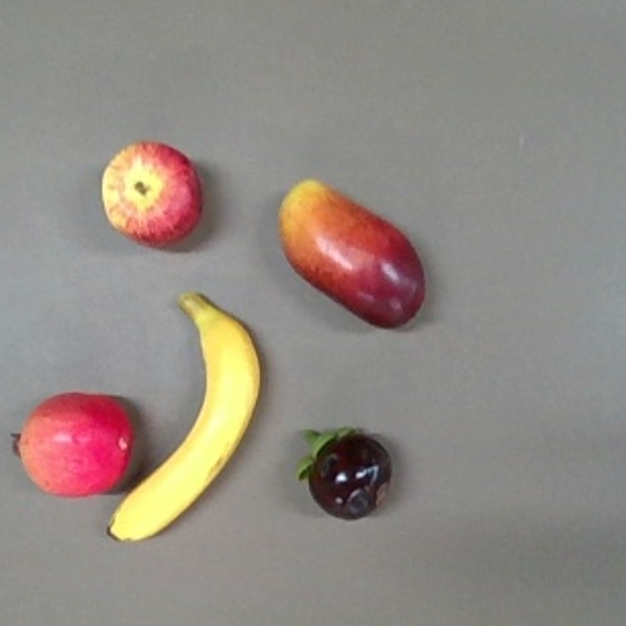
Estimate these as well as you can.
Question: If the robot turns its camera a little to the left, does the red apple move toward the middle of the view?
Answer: yes

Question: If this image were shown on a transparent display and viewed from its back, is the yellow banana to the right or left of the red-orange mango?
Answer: right

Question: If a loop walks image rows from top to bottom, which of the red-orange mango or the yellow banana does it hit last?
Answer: the yellow banana

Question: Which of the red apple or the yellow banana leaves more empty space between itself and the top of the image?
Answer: the yellow banana

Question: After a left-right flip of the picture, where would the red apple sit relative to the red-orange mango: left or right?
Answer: right

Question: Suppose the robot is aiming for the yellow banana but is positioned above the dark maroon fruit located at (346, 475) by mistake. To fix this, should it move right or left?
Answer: left

